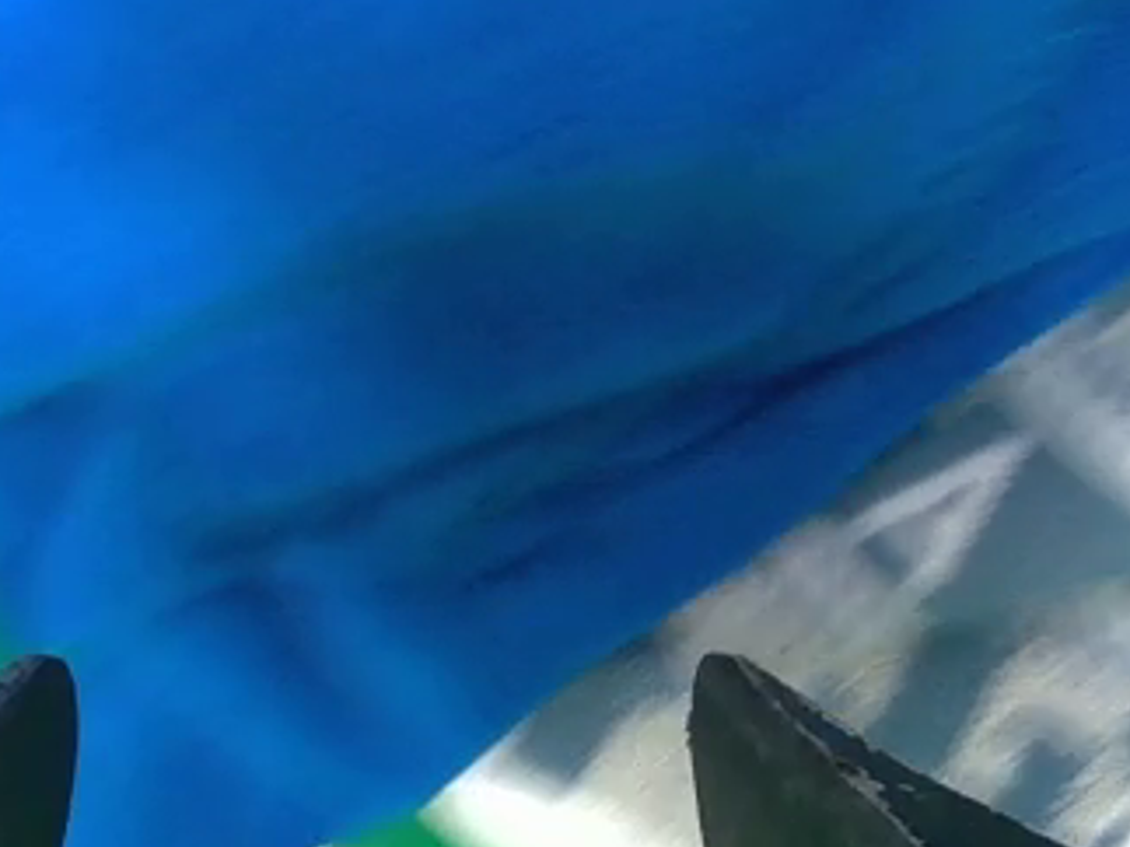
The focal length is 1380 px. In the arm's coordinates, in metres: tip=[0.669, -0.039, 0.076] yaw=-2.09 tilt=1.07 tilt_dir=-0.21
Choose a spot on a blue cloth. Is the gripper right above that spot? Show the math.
Blue cloth: at (264, 169)
Going straight down, the gripper lands at: (464, 681)
Error right in the picture ≈ 0.001 m
Error up in the picture ≈ 0.049 m
Picture right, in the arm's axes = (cos(yaw), sin(yaw)) = (cos(-2.09), sin(-2.09)) = (-0.496, -0.868)
Picture up, in the arm's axes = (-sin(yaw), cos(yaw)) = (0.868, -0.496)
Move = error right × picture right + error up × picture up = 0.001 × (-0.496, -0.868) + 0.049 × (0.868, -0.496) = (0.042, -0.025) m
Target = tip + move = (0.669, -0.039) + (0.042, -0.025) = (0.711, -0.064) m
Distance to move = √(0.042² + (-0.025)²) = 0.049 m
Lined up (within 0.02 m)? 0.049 ≥ 0.02, so no
